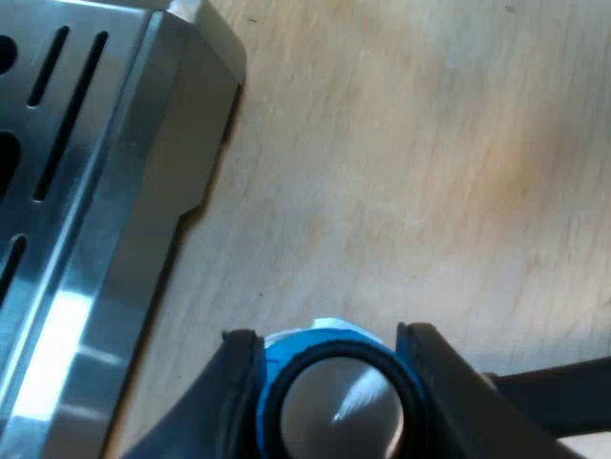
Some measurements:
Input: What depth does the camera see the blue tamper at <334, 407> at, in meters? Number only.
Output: 0.084
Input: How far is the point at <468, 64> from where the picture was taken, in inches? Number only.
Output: 9.9
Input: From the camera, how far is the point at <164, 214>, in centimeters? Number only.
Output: 20.7
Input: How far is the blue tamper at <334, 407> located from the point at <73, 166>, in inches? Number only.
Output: 5.6
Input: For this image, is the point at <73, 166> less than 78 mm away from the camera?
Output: No
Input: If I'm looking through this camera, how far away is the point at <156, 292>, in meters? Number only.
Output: 0.234
